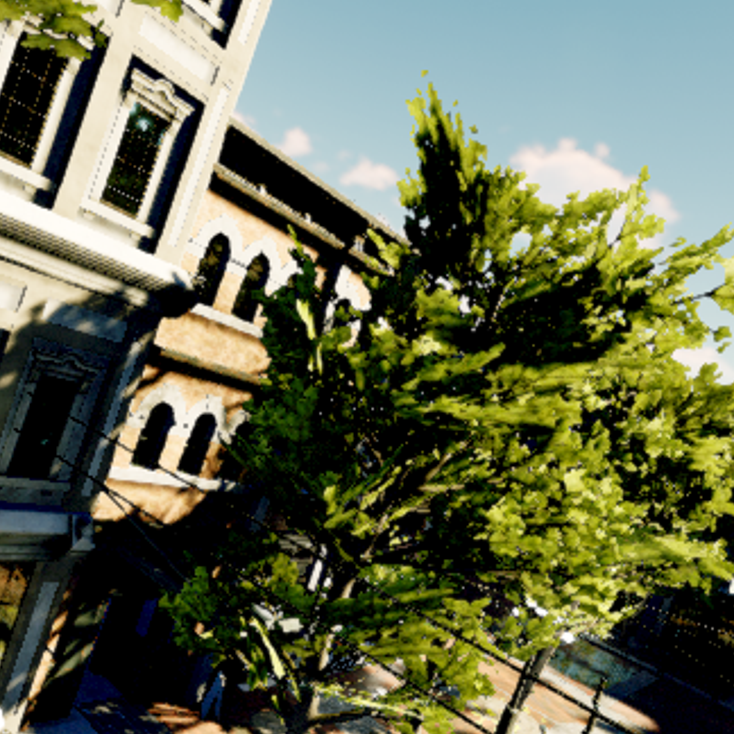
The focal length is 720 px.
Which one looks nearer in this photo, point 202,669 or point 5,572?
point 5,572

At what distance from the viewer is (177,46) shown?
9.49 metres

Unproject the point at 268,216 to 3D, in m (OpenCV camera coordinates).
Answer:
(-1.68, -2.47, 11.96)

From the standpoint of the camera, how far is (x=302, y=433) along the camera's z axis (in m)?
8.05

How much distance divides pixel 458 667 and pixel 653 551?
9.06m

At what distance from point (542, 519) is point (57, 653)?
7.87 metres

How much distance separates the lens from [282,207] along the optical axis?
11.9 m

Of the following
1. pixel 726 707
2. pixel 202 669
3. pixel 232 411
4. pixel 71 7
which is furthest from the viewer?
pixel 726 707

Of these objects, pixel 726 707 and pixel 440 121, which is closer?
pixel 440 121

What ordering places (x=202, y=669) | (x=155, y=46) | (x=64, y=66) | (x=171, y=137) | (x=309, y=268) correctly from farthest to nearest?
(x=202, y=669)
(x=171, y=137)
(x=155, y=46)
(x=64, y=66)
(x=309, y=268)

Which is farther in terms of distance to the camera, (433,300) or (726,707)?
(726,707)

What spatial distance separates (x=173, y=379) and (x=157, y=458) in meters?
1.36

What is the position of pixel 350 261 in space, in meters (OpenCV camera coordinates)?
(-0.38, -1.95, 13.68)

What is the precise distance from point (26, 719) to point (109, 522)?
3.31 metres

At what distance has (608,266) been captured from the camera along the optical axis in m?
8.09

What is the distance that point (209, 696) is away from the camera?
43.4ft

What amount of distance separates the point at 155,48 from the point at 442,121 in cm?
381

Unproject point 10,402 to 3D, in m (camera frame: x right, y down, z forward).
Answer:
(-4.49, 0.45, 8.74)

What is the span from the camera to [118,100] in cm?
915

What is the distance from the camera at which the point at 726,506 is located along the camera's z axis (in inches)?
620

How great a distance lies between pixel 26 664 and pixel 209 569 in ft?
12.7

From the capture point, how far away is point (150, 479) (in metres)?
11.3

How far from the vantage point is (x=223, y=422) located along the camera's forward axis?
12.4 meters
